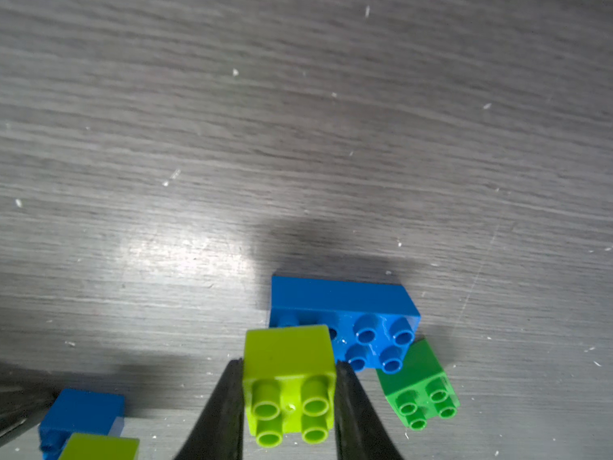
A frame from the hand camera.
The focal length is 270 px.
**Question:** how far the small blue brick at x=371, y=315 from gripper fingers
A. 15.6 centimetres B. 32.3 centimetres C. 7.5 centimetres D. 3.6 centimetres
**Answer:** D. 3.6 centimetres

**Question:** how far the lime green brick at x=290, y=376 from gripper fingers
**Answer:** 1.2 centimetres

